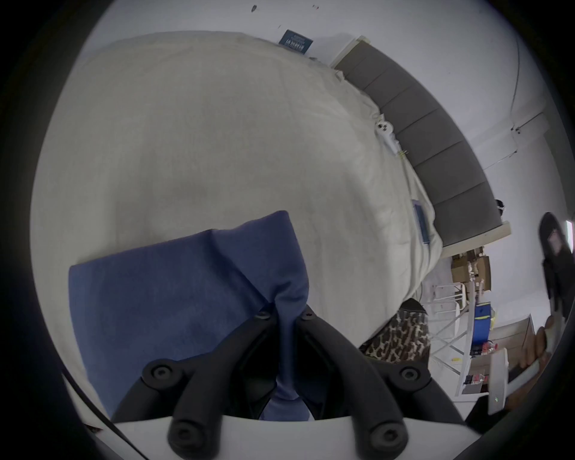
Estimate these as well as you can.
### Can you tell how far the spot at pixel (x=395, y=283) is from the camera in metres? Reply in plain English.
From where the picture was taken, the spot at pixel (x=395, y=283) is about 0.293 m away.

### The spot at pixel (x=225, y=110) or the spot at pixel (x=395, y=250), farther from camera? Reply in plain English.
Looking at the spot at pixel (x=225, y=110) and the spot at pixel (x=395, y=250), the one further back is the spot at pixel (x=395, y=250).

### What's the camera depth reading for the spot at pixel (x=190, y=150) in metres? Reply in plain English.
Measured from the camera, the spot at pixel (x=190, y=150) is 0.164 m away.

